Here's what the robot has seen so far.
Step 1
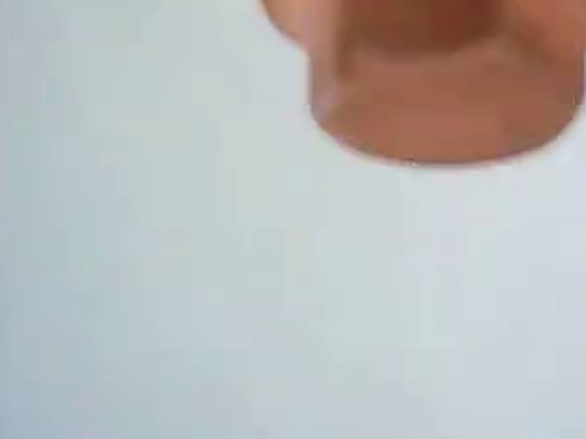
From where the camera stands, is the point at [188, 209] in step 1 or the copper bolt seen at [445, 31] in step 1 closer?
copper bolt seen at [445, 31] in step 1
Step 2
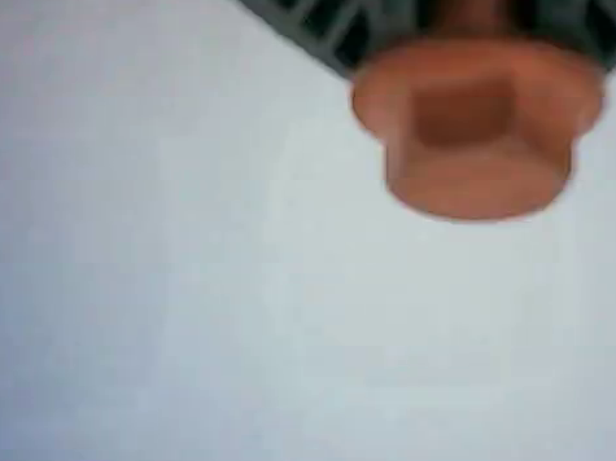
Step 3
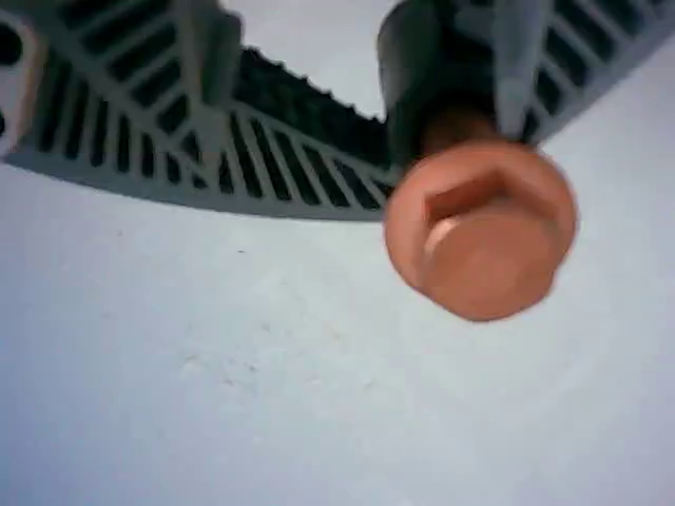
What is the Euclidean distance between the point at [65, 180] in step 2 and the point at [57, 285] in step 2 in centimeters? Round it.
5
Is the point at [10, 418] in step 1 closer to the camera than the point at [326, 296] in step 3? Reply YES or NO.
YES.
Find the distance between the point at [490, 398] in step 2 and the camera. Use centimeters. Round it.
26
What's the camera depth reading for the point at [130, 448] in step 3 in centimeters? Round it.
24
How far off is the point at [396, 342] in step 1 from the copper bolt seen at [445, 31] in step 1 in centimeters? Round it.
17
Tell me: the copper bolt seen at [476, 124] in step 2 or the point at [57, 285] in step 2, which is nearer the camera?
copper bolt seen at [476, 124] in step 2
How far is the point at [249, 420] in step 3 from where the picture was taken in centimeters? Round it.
25
